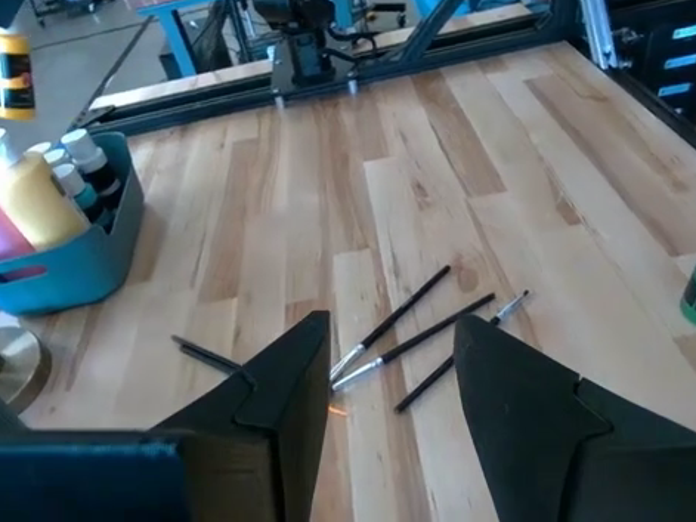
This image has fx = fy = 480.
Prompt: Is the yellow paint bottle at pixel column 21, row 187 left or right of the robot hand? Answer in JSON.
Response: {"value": "left"}

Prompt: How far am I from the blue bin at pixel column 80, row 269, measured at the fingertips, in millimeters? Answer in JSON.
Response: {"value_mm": 401}

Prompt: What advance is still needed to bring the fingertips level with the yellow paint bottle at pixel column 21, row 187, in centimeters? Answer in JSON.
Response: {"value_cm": 27.6}

